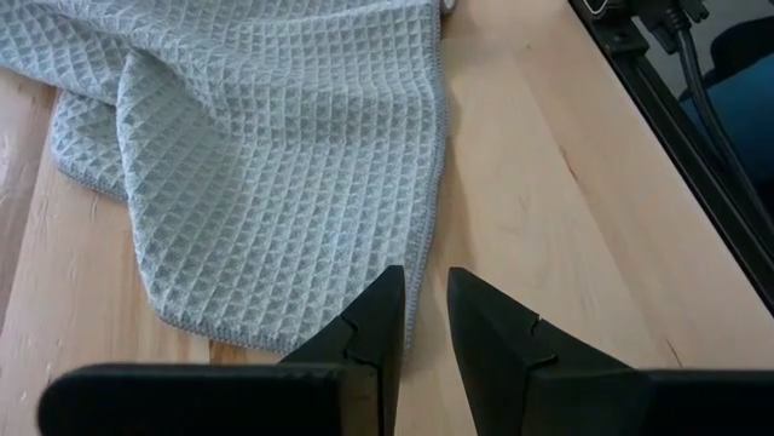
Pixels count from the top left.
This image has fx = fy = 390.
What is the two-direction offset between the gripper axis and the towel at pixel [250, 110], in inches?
Left 3.2in, then up 1.6in.
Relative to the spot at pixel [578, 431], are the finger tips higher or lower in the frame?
Higher.
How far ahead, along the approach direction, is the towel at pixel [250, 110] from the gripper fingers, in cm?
10.8cm.
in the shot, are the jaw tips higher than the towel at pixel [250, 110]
No.
